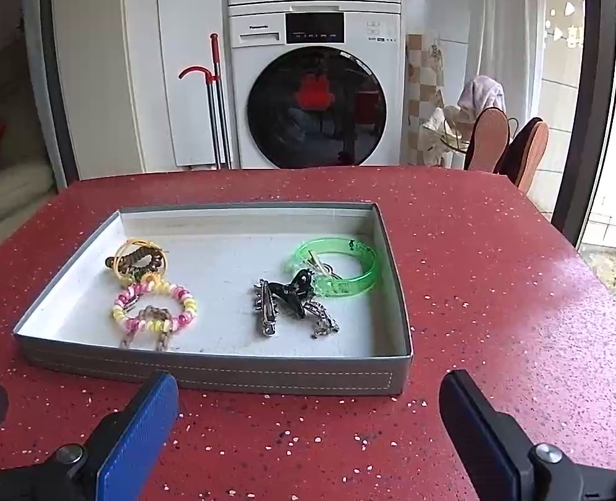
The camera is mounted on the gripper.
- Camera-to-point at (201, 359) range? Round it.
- I'd say 21 cm.
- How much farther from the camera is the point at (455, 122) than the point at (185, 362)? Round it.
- Around 84 cm deeper.
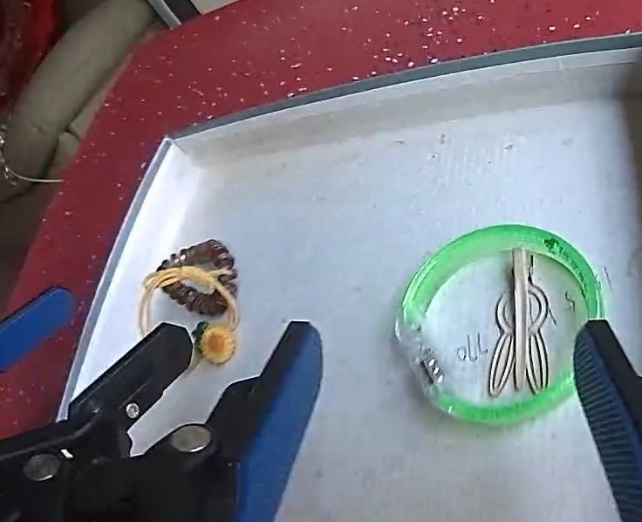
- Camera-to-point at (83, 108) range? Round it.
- I'd say 104 cm.
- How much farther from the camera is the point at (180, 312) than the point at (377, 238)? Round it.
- Around 5 cm deeper.
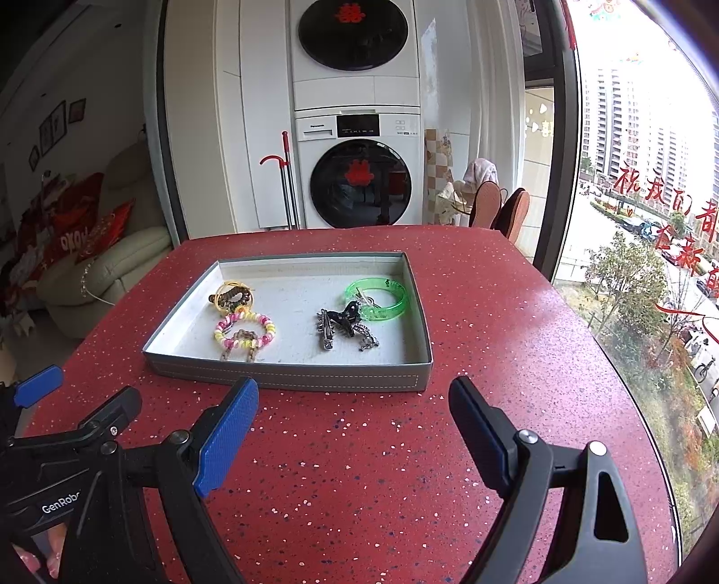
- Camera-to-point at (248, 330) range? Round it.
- I'd say 30 cm.
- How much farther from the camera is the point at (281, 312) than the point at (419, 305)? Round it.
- Around 5 cm deeper.
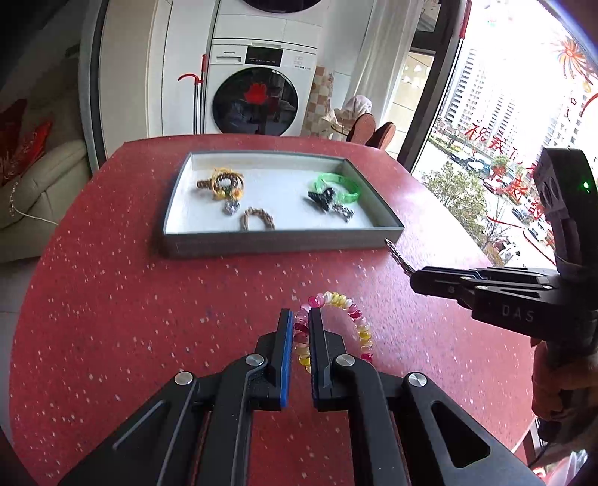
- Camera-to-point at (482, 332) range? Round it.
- I'd say 23 cm.
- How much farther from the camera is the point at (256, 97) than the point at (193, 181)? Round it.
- Around 73 cm deeper.
